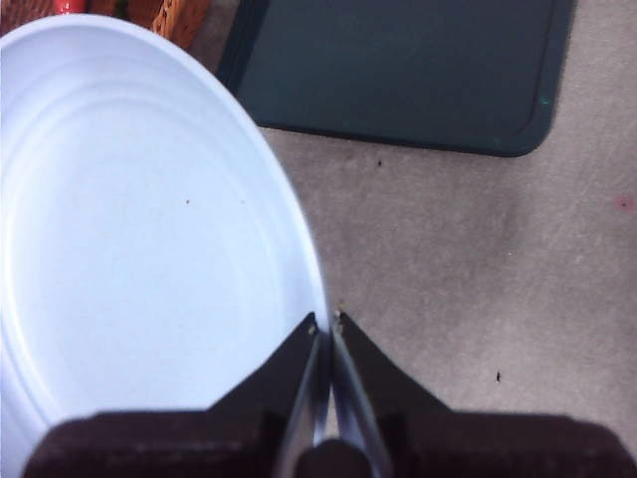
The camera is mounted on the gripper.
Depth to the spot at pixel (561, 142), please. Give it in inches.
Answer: Around 12.0 inches.
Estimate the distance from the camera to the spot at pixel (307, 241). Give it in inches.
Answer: Around 4.9 inches.
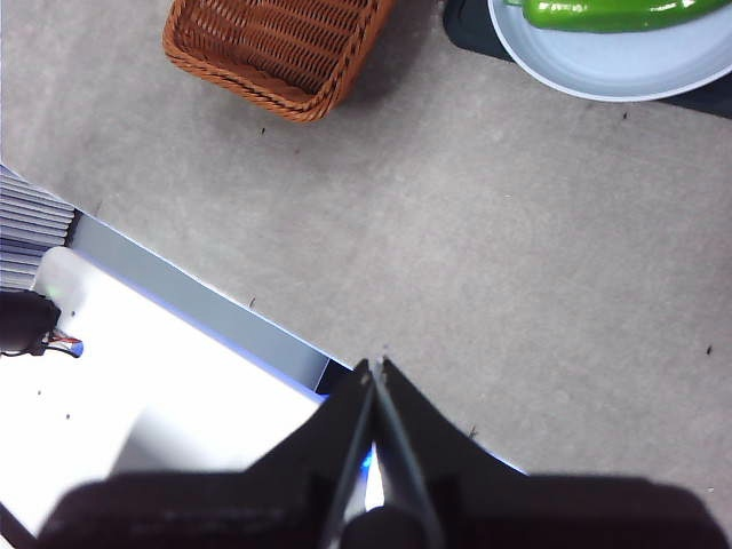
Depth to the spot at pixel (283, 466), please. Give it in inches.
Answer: Around 3.1 inches.
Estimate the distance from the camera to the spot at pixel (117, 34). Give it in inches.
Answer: Around 22.1 inches.
